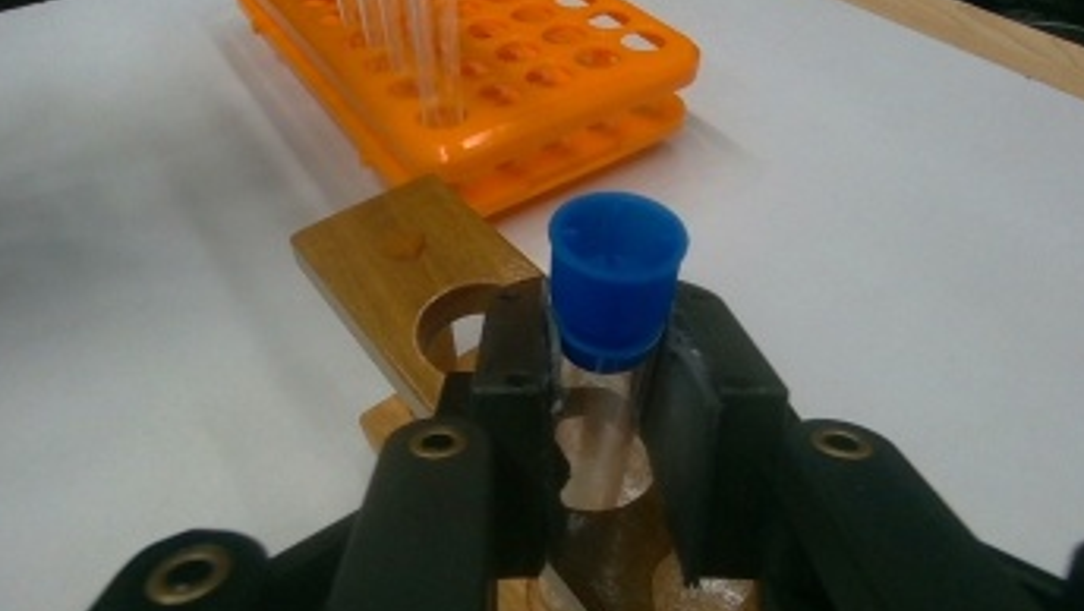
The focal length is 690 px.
Query: In the real world, how wide is the blue cap near (619, 234)? (Unit: mm)
Result: 14
Query: How long is the blue cap near (619, 234) from one end to the other? (Unit: mm)
Result: 21
Query: Quick check: how far is the orange rack near (575, 64) from the blue cap near (619, 234)? (Unit: mm)
Result: 196
Query: Which is further off, the orange rack near (575, 64) or the blue cap near (619, 234)?
Result: orange rack
